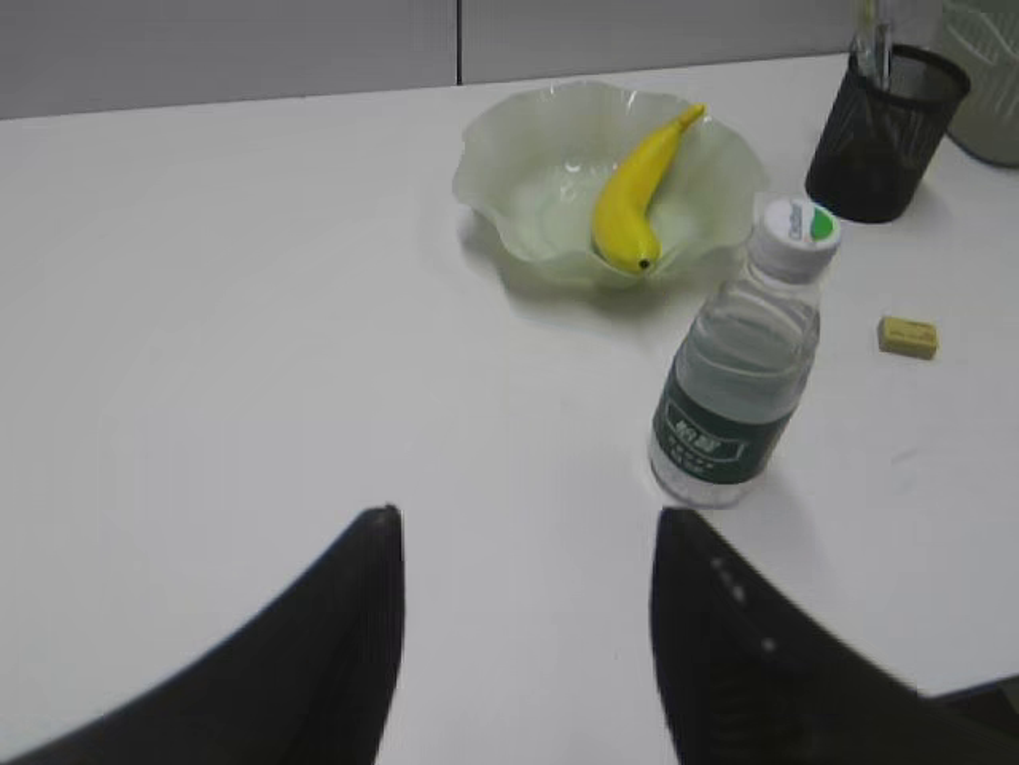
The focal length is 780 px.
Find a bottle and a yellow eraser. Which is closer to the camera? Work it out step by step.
Bottle: at (744, 359), depth ≈ 33.7 cm
Yellow eraser: at (900, 335), depth ≈ 49.4 cm
Depths: 33.7 < 49.4
Closer: bottle
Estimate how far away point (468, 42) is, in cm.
68.2
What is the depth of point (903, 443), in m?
0.449
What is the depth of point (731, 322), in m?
0.334
